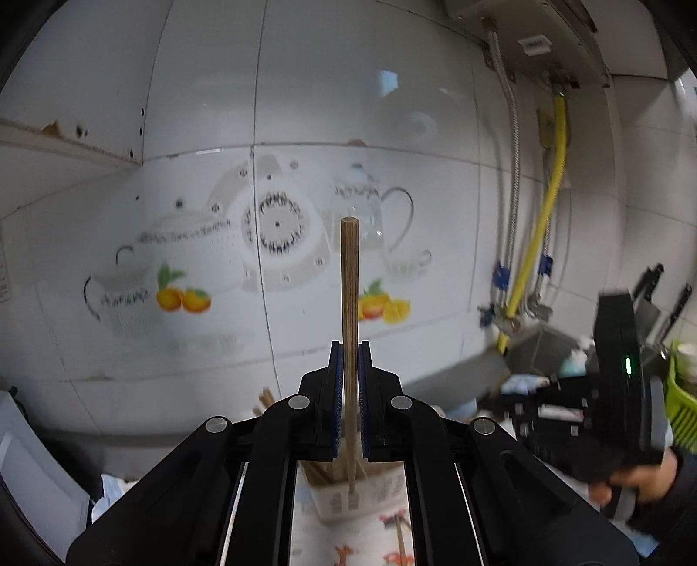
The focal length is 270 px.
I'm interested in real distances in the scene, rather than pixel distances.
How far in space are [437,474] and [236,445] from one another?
57mm

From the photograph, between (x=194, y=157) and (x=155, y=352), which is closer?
(x=194, y=157)

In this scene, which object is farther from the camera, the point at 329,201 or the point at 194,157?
the point at 329,201

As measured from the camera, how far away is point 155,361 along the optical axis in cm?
25.4

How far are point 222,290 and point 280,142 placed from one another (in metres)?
0.171

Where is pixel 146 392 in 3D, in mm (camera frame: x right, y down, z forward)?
(-272, 147, 256)

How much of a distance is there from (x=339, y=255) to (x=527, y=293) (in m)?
0.426

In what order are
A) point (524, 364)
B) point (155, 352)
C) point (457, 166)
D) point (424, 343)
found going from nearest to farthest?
point (155, 352)
point (457, 166)
point (424, 343)
point (524, 364)

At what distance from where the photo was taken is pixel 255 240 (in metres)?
0.271

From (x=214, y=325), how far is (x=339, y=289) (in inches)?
6.15

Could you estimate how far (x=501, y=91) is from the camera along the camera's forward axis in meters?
0.343

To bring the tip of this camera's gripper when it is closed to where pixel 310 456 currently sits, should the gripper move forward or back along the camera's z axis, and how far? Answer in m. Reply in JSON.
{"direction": "back", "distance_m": 0.065}

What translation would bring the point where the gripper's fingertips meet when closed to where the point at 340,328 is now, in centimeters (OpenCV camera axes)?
(-1.4, 2.6, 21.2)

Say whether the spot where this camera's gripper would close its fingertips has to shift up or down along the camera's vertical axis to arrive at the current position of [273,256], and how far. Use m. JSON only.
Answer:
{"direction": "up", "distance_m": 0.062}

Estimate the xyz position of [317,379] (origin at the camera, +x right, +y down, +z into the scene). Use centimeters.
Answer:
(-1.3, 3.7, 9.6)

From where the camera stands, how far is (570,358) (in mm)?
441

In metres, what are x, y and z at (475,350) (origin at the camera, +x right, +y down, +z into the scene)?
(0.250, 0.138, 0.488)

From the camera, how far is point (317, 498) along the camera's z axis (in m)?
0.228

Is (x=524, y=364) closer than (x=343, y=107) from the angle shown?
No

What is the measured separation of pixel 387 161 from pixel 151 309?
1.078ft

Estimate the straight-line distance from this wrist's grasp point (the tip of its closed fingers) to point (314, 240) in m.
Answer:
0.190

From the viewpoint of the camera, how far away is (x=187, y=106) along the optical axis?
0.640 feet

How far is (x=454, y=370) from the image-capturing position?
1.491 ft

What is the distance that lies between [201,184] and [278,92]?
12.8 cm

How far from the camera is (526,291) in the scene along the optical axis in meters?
0.480

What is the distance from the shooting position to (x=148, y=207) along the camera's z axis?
21.0 cm

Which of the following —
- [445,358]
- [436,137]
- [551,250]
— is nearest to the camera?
[436,137]
